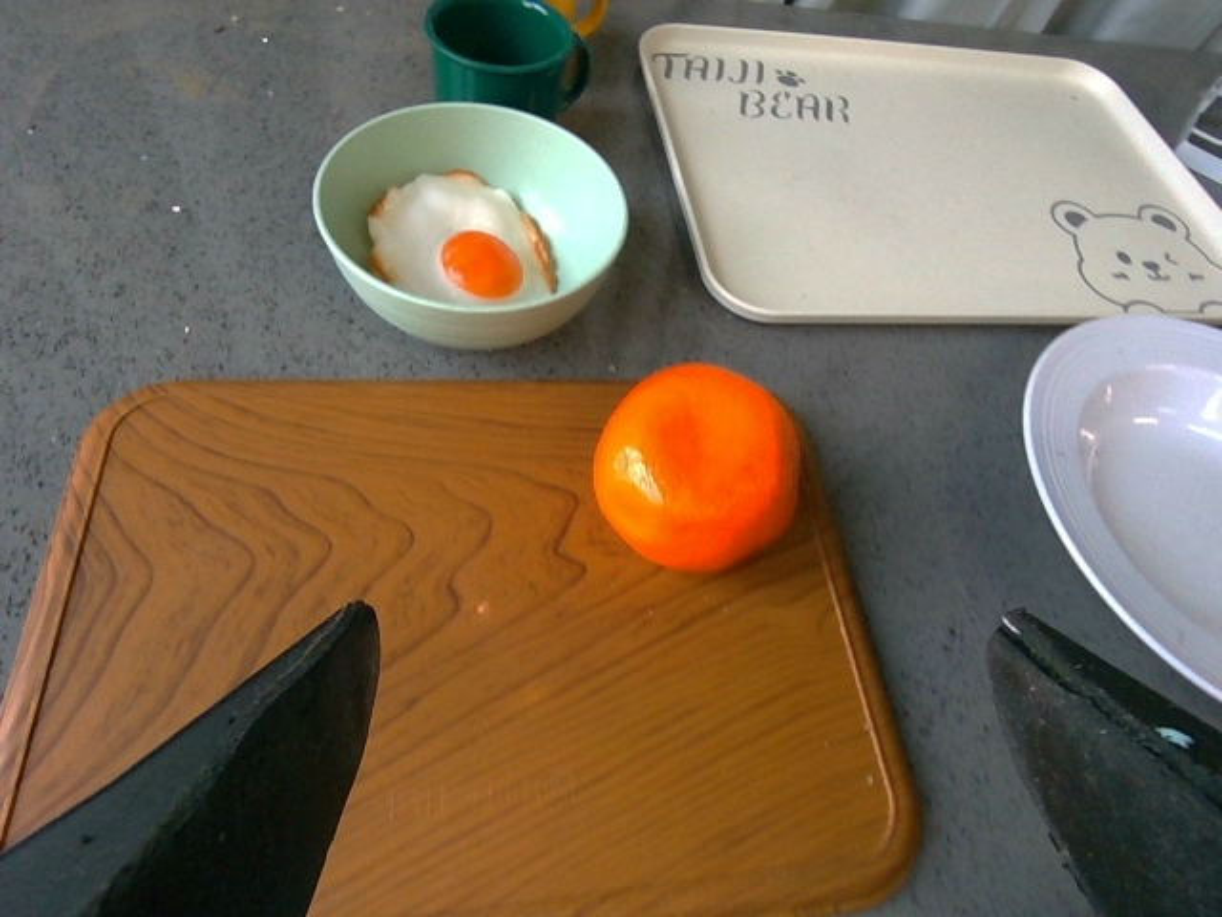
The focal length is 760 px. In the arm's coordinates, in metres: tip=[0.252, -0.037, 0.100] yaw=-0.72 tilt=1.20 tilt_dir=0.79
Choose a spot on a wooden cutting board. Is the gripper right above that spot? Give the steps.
Wooden cutting board: at (613, 734)
Spot straight below the gripper: (539, 873)
Gap right in the picture ~ 0.021 m
Gap up in the picture ~ 0.043 m
Picture right, in the arm's axes = (cos(yaw), sin(yaw)) = (cos(-0.72), sin(-0.72)) = (0.752, -0.659)
Picture up, in the arm's axes = (-sin(yaw), cos(yaw)) = (0.659, 0.752)
Move = gap right * picture right + gap up * picture up = 0.021 * (0.752, -0.659) + 0.043 * (0.659, 0.752) = (0.044, 0.018) m
Goal = tip + move = (0.252, -0.037) + (0.044, 0.018) = (0.296, -0.019) m
Distance to move = sqrt(0.044**2 + 0.018**2) = 0.048 m
Lined up (within 0.02 m)? 0.048 >= 0.02, so no
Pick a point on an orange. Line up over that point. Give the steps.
Orange: at (697, 453)
Spot straight below the gripper: (539, 873)
Gap right in the picture ~ 0.037 m
Gap up in the picture ~ 0.114 m
Picture right, in the arm's axes = (cos(yaw), sin(yaw)) = (cos(-0.72), sin(-0.72)) = (0.752, -0.659)
Picture up, in the arm's axes = (-sin(yaw), cos(yaw)) = (0.659, 0.752)
Move = gap right * picture right + gap up * picture up = 0.037 * (0.752, -0.659) + 0.114 * (0.659, 0.752) = (0.103, 0.061) m
Goal = tip + move = (0.252, -0.037) + (0.103, 0.061) = (0.355, 0.024) m
Distance to move = sqrt(0.103**2 + 0.061**2) = 0.120 m
Lined up before moving (within 0.02 m)? 0.120 >= 0.02, so no
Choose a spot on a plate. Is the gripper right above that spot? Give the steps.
Plate: at (1121, 405)
Spot straight below the gripper: (539, 873)
Gap right in the picture ~ 0.268 m
Gap up in the picture ~ 0.211 m
Picture right, in the arm's axes = (cos(yaw), sin(yaw)) = (cos(-0.72), sin(-0.72)) = (0.752, -0.659)
Picture up, in the arm's axes = (-sin(yaw), cos(yaw)) = (0.659, 0.752)
Move = gap right * picture right + gap up * picture up = 0.268 * (0.752, -0.659) + 0.211 * (0.659, 0.752) = (0.341, -0.018) m
Goal = tip + move = (0.252, -0.037) + (0.341, -0.018) = (0.593, -0.055) m
Distance to move = sqrt(0.341**2 + (-0.018)**2) = 0.341 m
Lined up (within 0.02 m)? 0.341 >= 0.02, so no
